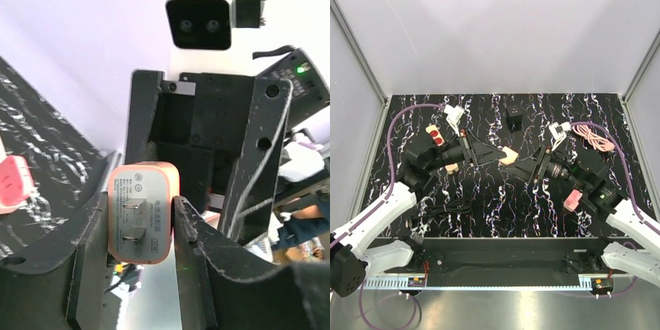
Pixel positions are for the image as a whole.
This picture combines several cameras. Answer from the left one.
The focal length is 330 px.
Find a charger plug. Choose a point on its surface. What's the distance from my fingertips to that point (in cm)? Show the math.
Where the fingertips would meet: at (142, 205), depth ≈ 14.9 cm
Charger plug: at (142, 214), depth ≈ 13.7 cm
Forward = object depth - fingertip depth = 13.7 - 14.9 = -1.2 cm
Right of the fingertips ≈ 0.1 cm
Down from the fingertips ≈ 0.2 cm
Distance = sqrt(forward^2 + right^2 + down^2) = sqrt((-1.2)^2 + 0.1^2 + 0.2^2) = 1.2 cm
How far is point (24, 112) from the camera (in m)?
0.67
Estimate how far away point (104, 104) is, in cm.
80.2
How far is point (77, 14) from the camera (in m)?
0.69
